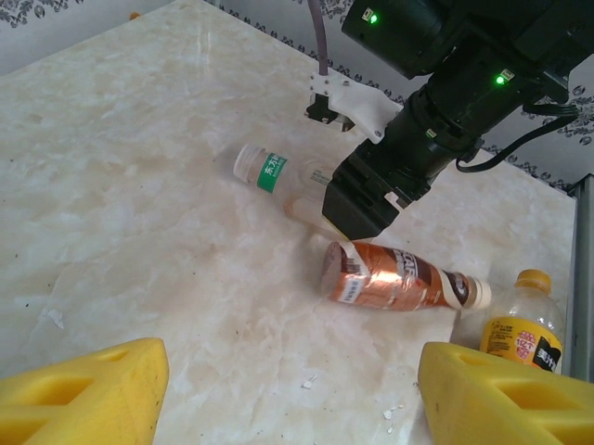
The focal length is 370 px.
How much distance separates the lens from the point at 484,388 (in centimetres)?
6.6

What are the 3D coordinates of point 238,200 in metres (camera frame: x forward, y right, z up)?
(0.401, -0.057, 0.027)

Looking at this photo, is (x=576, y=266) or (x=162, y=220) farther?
(x=576, y=266)

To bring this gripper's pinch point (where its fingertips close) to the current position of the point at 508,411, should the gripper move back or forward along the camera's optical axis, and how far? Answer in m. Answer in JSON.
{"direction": "back", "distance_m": 0.034}

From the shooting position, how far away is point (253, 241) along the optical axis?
376mm

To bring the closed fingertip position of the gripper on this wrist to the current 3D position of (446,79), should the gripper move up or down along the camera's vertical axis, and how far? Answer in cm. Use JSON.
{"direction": "up", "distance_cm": 12.9}

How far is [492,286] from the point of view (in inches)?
16.01

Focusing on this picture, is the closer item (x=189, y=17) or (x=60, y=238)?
(x=60, y=238)

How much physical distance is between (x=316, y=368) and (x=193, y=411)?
106 mm

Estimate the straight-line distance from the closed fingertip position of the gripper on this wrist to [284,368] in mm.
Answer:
235

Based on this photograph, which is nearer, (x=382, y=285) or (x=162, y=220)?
(x=382, y=285)

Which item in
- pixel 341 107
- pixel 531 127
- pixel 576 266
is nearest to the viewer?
pixel 341 107

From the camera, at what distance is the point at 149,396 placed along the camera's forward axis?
3.32 inches

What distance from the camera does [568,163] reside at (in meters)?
0.572

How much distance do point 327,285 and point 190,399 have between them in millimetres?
147

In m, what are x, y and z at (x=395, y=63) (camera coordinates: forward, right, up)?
(0.235, 0.068, 0.105)

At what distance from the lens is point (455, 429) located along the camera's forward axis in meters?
0.075

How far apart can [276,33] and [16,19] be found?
398 mm

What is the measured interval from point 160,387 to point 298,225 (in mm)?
313

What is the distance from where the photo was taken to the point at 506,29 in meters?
0.202

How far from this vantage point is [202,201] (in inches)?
15.38

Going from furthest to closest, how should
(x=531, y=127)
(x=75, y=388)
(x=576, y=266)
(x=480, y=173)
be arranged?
(x=531, y=127), (x=480, y=173), (x=576, y=266), (x=75, y=388)

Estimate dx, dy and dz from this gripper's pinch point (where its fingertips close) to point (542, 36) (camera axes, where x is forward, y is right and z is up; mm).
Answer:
(96, 131, 133)

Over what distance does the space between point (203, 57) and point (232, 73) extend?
0.052 m

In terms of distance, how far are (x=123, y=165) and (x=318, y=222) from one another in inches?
8.69

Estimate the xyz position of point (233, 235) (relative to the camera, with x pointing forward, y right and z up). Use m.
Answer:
(0.376, -0.059, -0.010)

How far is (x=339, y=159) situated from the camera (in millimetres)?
470
